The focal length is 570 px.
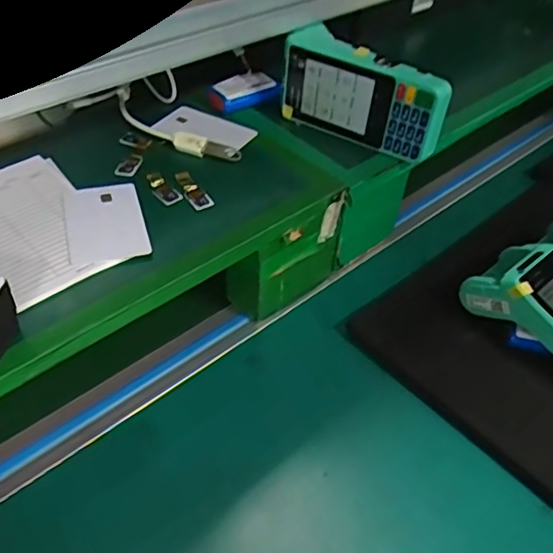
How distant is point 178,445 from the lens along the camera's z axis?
1.336 ft

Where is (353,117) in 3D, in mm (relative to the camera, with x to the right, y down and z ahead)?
(68, -141, 502)

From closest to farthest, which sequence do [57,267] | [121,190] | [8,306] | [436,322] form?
1. [8,306]
2. [57,267]
3. [121,190]
4. [436,322]

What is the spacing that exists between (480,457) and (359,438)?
8.9cm

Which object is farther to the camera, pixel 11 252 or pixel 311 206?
pixel 311 206

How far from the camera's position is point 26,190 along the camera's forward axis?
1.418ft

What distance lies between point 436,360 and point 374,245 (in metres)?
0.145

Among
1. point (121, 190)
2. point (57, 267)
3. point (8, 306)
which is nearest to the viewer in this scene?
point (8, 306)

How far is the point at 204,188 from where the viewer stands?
17.86 inches

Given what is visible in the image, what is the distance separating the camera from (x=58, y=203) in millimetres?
425

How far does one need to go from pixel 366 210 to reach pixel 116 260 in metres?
0.240

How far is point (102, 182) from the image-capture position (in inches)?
17.72

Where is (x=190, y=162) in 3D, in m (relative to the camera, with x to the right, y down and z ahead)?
(-0.071, -0.095, 0.474)

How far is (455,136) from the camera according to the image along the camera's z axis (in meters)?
0.557

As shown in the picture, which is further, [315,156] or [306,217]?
[315,156]

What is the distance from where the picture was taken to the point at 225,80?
54.4 cm

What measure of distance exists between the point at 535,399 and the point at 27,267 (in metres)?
0.384

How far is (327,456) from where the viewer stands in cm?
41.2

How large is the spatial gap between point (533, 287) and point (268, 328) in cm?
21.8

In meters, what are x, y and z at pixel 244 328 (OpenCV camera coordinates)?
(-0.028, 0.045, 0.492)

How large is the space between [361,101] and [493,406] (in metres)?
0.272

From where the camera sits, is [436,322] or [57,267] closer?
[57,267]

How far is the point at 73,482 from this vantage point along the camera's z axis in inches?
15.59
